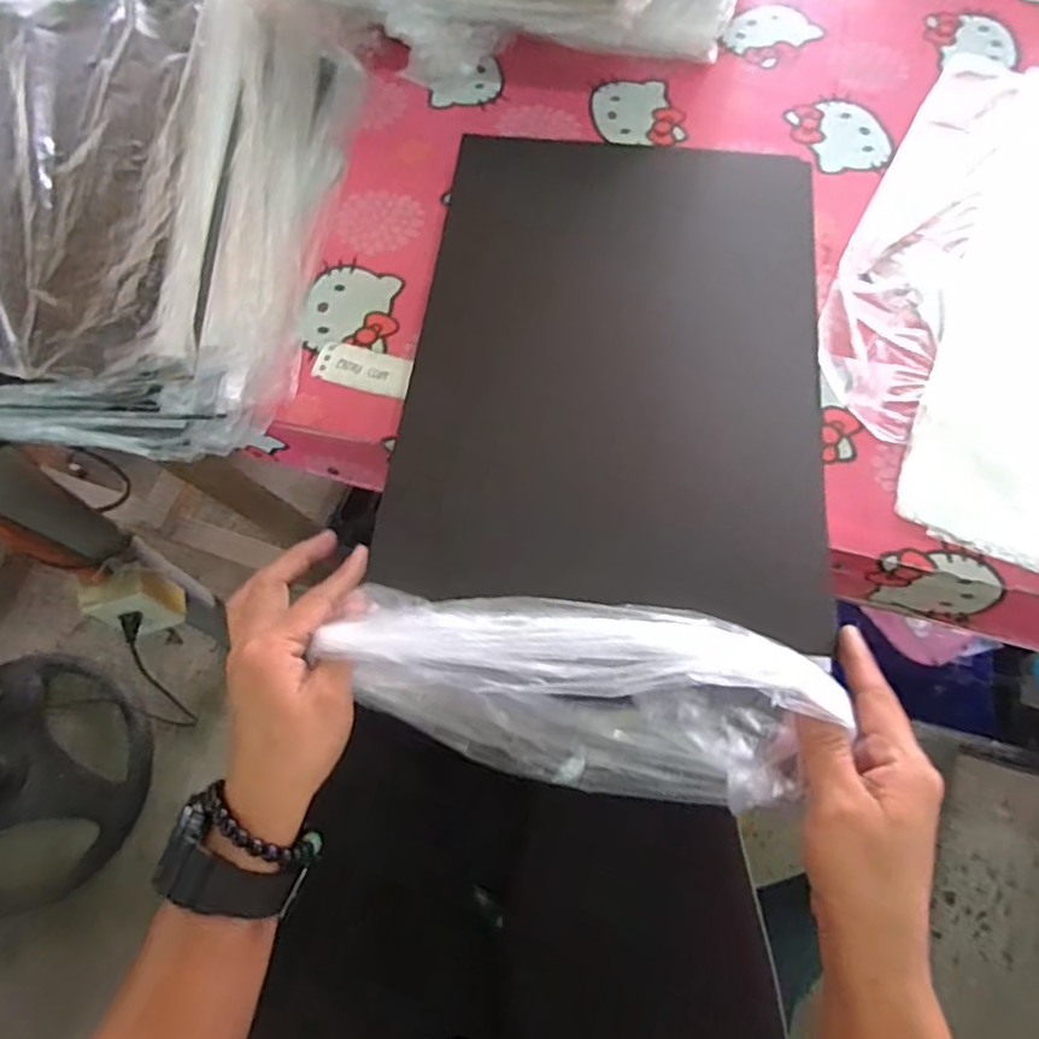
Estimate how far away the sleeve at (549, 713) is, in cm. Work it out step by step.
Opposite edges: (310, 655), (856, 731)
Physical size ≈ 27.5 cm
Size in pixels = √((856 - 310)² + (731 - 655)²) = 551 px
Focal length ≈ 690 px
Distance = focal length · physical size / size in pixels = 690 · 27.5 / 551 = 34.4 cm
